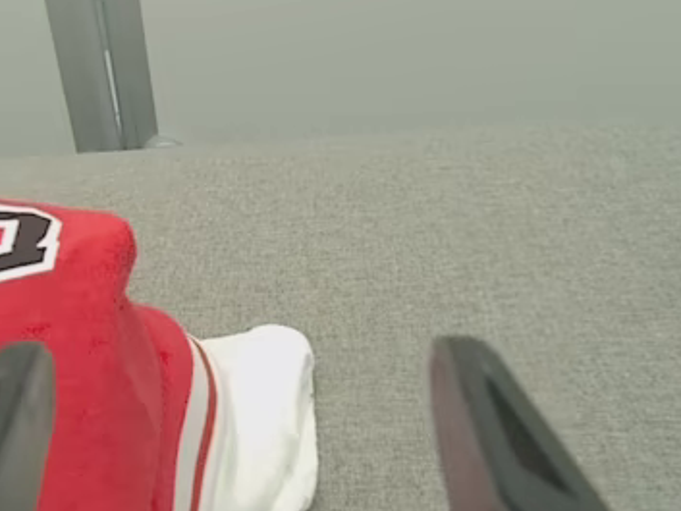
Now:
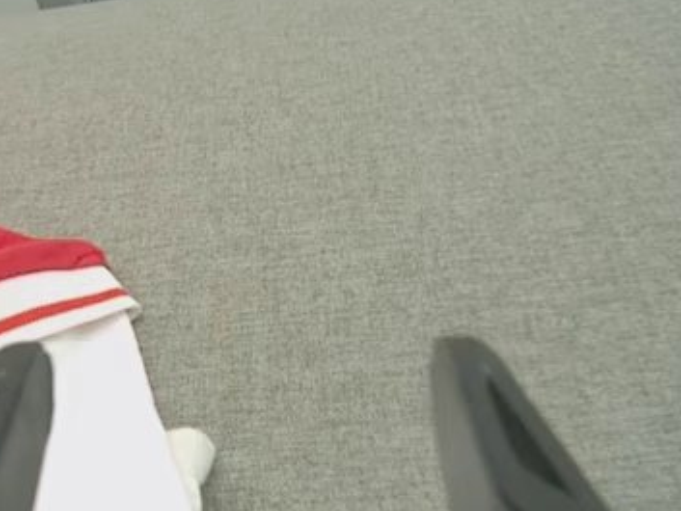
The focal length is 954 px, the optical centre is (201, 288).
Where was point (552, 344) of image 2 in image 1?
out of view
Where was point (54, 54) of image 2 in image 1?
[99, 205]
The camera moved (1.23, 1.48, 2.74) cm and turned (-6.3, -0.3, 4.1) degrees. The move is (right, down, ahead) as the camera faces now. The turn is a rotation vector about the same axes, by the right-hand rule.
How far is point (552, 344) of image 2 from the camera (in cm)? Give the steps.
Same point in image 1: out of view, so can't triangulate
Depth by eye ≈ 21.3 cm
